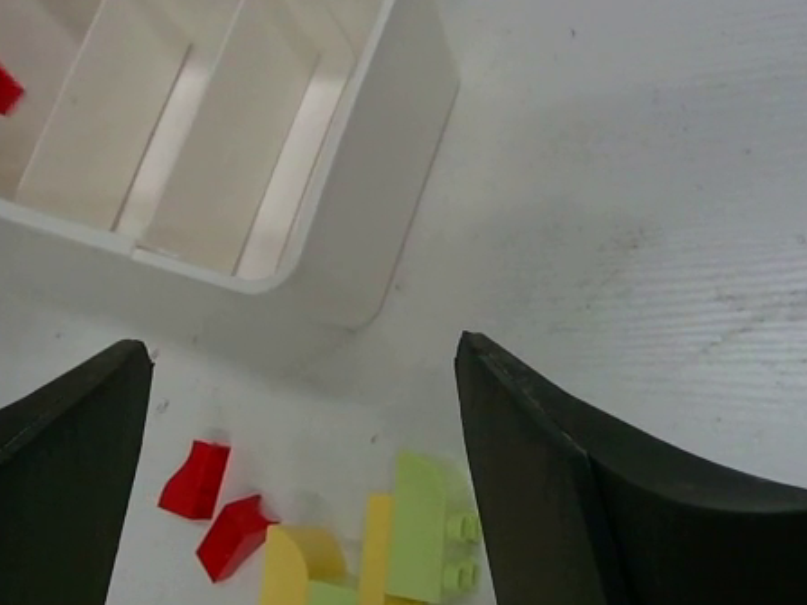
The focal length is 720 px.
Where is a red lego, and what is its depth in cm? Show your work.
Position in the image: (237, 533)
Endpoints: (203, 564), (261, 507)
Size in the image = √((261 − 203)² + (564 − 507)²) = 81 px
True size ≈ 3.3 cm
Distance from the camera = focal length × true size ÷ size in the image = 720 × 3.3 ÷ 81 = 29.3 cm
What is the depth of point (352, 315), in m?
0.286
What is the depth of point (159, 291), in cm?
35.9
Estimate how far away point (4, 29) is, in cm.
38.8
